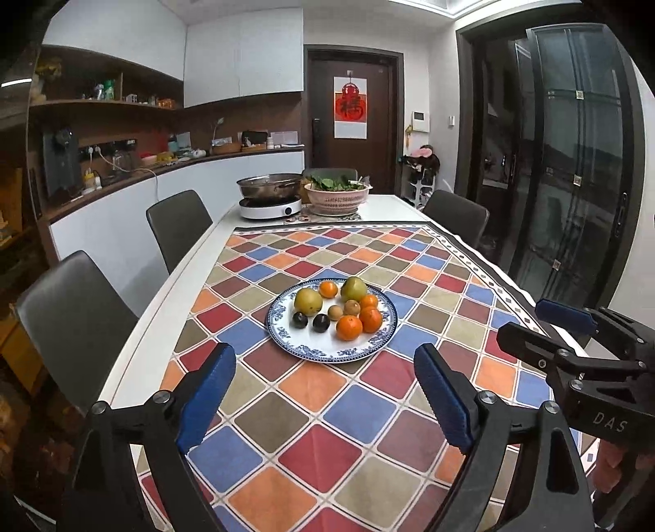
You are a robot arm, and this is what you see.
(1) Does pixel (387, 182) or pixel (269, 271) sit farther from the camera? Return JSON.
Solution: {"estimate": "pixel (387, 182)"}
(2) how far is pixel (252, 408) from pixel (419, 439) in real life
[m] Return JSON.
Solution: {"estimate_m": 0.205}
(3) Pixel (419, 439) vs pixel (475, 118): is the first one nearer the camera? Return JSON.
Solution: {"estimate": true}
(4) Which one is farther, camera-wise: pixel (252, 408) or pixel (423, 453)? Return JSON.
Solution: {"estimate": "pixel (252, 408)"}
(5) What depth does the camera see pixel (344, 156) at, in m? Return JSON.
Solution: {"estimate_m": 2.313}
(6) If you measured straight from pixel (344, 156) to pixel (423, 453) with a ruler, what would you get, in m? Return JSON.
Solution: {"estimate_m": 2.532}
